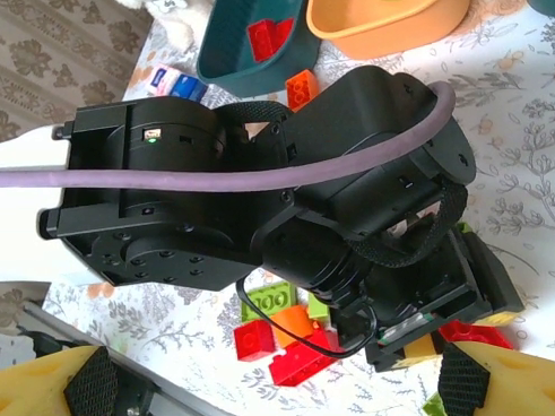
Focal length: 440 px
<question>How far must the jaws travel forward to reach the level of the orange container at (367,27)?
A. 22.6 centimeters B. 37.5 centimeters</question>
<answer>B</answer>
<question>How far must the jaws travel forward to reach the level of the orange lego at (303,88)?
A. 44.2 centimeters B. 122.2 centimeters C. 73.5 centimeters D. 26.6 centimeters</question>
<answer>A</answer>
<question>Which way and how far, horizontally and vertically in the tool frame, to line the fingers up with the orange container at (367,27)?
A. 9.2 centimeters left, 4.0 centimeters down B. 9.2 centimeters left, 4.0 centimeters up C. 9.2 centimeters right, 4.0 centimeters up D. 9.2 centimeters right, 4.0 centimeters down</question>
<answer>C</answer>
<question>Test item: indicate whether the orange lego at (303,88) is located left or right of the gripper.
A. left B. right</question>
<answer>B</answer>
